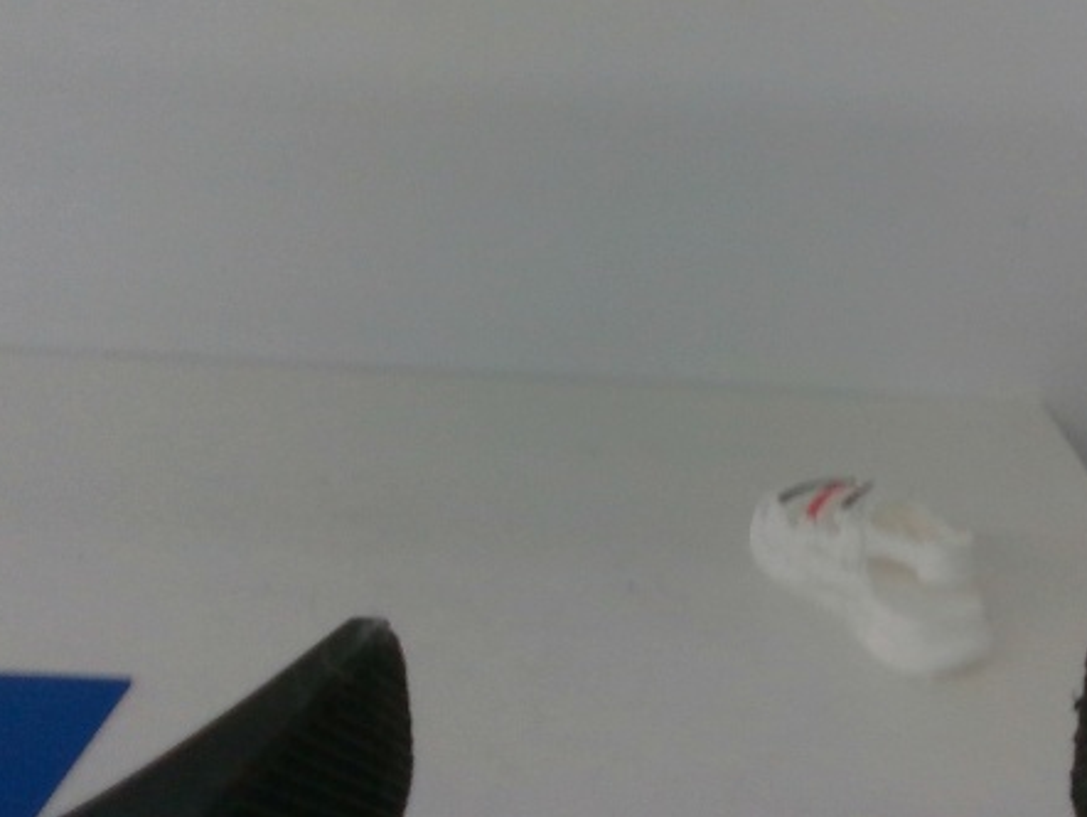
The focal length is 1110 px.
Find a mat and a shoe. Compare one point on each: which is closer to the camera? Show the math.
Mat: at (6, 741), depth ≈ 36.0 cm
Shoe: at (871, 572), depth ≈ 43.5 cm
Depths: 36.0 < 43.5
Closer: mat
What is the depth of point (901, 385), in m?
0.660
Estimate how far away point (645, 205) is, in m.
0.617
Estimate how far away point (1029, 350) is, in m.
0.653
